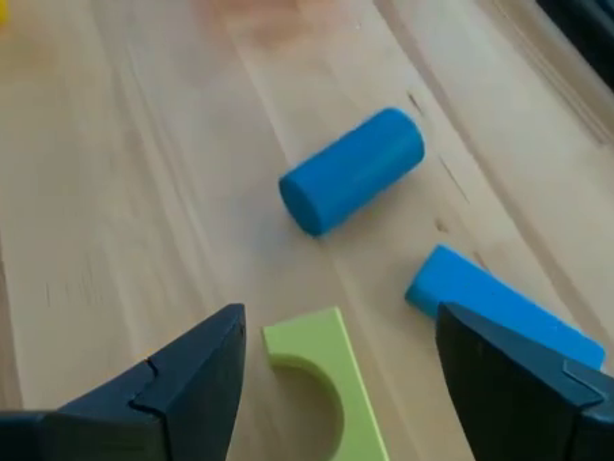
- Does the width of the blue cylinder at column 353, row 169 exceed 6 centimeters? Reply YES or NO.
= NO
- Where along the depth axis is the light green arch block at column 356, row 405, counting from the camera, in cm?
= 14.4
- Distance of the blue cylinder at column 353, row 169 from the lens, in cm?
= 18.5
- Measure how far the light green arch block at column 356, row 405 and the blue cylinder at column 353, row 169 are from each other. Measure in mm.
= 94
